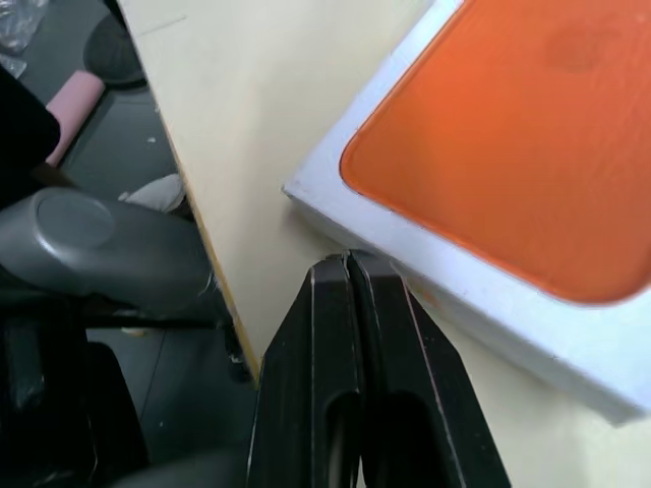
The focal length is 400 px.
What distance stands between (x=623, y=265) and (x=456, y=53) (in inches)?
2.95

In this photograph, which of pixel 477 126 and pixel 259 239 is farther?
pixel 259 239

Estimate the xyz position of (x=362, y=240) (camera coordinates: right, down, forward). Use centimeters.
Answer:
(1.0, 0.0, 9.7)

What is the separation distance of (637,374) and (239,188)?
13.4 cm

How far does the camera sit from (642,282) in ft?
0.258

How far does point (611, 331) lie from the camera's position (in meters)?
0.078

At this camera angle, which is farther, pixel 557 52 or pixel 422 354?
pixel 557 52

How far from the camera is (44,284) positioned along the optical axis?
30.5 centimetres

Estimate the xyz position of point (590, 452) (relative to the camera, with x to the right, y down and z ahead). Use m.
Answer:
(0.066, 0.052, 0.096)

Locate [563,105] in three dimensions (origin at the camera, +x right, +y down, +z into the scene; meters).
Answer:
(0.063, -0.035, 0.102)

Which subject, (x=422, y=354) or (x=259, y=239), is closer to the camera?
(x=422, y=354)

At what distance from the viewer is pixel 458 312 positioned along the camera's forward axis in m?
0.091

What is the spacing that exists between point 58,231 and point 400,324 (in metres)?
0.315

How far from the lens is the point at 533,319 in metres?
0.084

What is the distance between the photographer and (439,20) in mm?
131

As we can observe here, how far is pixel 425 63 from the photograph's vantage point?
0.120 m

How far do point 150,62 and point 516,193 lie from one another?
20.1 cm

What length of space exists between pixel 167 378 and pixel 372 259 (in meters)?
0.913

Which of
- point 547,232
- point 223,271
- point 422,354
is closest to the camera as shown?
point 422,354

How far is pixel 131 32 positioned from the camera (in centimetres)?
22.9

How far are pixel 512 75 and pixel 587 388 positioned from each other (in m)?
0.082

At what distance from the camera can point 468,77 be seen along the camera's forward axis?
0.373 ft

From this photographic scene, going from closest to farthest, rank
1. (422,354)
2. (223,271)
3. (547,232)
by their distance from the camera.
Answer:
(422,354) < (547,232) < (223,271)
